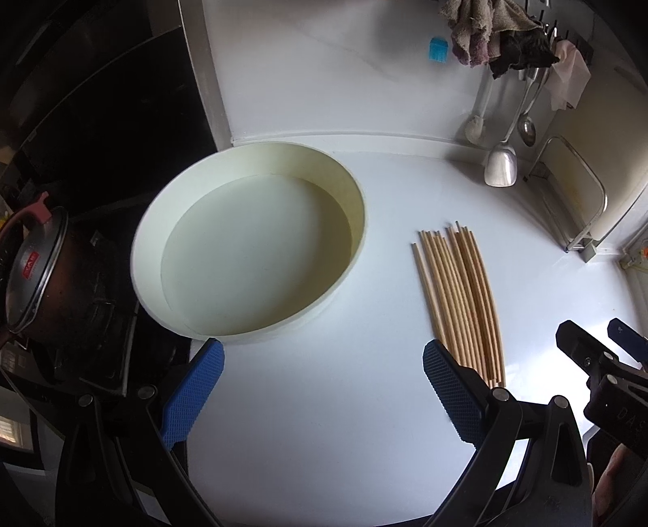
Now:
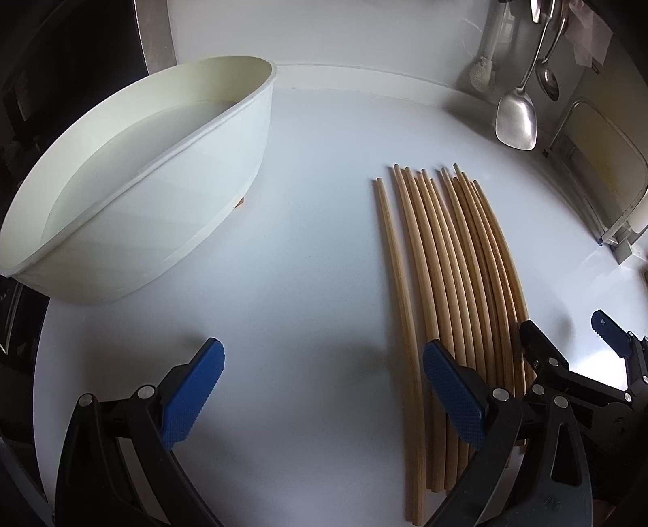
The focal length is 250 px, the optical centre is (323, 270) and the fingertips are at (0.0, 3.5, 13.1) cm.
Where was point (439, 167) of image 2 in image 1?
[447, 225]
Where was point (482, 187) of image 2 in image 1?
[474, 235]
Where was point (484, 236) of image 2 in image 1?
[475, 278]
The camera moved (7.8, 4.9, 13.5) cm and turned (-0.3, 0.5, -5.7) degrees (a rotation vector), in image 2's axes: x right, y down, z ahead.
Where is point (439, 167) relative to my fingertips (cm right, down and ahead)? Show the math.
In image 1: (447, 225)
Lens distortion: too large to triangulate
Depth ≈ 20.9 cm
Right of the camera ≈ 11.2 cm
Down from the camera ≈ -10.0 cm
From the fingertips = (right, down, depth) - fingertips = (11.2, -10.0, 20.9) - (0.0, 3.5, 13.1) = (11.2, -13.5, 7.8) cm
Would the fingertips close on that exact spot? no
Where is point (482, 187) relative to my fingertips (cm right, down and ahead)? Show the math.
In image 1: (474, 235)
Lens distortion: too large to triangulate
Depth ≈ 20.2 cm
Right of the camera ≈ 15.9 cm
Down from the camera ≈ -8.2 cm
From the fingertips = (right, down, depth) - fingertips = (15.9, -8.2, 20.2) - (0.0, 3.5, 13.1) = (15.9, -11.7, 7.1) cm
Would the fingertips close on that exact spot? no
